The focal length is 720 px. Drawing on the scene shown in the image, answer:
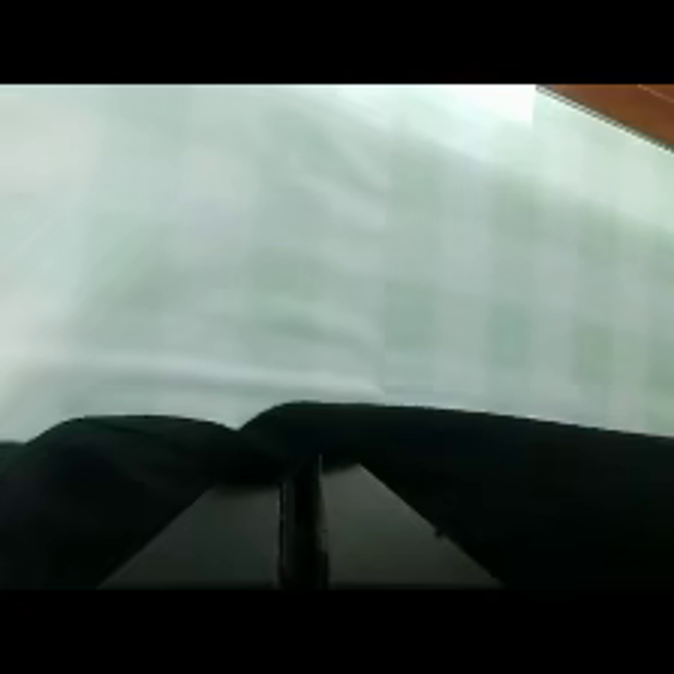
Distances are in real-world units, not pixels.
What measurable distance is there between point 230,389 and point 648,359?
32.6 cm

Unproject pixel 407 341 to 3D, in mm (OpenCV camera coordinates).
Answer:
(52, -4, 404)

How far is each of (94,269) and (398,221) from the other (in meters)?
0.17

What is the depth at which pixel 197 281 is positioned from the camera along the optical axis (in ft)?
1.11

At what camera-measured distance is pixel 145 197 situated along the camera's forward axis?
328 mm

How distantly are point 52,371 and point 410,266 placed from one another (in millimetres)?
202

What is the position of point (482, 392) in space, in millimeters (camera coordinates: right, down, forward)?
(100, 26, 430)

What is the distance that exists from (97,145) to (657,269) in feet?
1.33

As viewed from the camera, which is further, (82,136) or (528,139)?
(528,139)

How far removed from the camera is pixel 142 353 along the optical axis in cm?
32.5

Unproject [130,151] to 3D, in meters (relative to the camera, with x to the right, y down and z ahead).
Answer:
(-0.083, -0.089, 0.326)

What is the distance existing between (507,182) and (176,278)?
229mm

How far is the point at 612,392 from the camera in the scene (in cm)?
49.2

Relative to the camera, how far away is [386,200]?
1.313 feet

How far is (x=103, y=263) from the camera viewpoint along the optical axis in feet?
1.04

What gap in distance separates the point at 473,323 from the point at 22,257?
0.25 m

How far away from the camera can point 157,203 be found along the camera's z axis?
0.33m

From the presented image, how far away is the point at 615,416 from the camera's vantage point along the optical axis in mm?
492

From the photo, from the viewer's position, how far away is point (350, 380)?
382 mm

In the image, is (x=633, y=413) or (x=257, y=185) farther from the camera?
(x=633, y=413)
